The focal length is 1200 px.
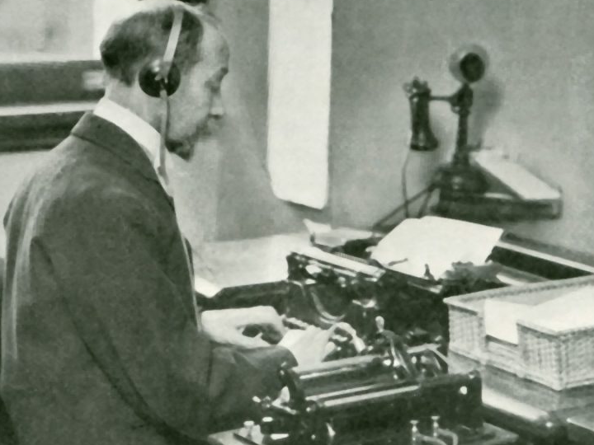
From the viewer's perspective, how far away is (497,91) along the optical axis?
10.7 ft

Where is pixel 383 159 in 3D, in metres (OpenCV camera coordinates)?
(0.26, -0.19, 3.56)

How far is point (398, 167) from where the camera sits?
11.7 feet

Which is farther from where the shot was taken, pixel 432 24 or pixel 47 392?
pixel 432 24

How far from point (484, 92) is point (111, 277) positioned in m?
1.68

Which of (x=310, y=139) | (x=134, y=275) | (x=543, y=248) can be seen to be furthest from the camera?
(x=310, y=139)

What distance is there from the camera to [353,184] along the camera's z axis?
11.7 ft

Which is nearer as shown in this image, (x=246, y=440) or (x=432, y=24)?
(x=246, y=440)

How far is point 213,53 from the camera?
84.4 inches

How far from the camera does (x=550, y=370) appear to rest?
199 cm

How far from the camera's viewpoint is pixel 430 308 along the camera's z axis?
234 centimetres

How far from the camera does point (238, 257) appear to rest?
3.22 m

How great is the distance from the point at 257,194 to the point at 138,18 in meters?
1.53

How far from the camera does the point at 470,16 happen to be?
3.32 meters

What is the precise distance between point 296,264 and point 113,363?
0.76m

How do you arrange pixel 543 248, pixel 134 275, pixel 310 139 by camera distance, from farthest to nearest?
1. pixel 310 139
2. pixel 543 248
3. pixel 134 275

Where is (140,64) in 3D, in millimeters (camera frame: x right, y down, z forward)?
(-271, -274, 2095)

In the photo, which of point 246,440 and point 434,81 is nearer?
point 246,440

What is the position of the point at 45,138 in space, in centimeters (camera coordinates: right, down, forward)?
(-67, -22, 324)

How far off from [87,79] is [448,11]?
1025 mm

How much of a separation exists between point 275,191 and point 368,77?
1.43 feet

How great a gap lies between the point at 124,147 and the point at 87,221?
0.70 feet

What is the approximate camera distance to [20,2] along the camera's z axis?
10.8ft
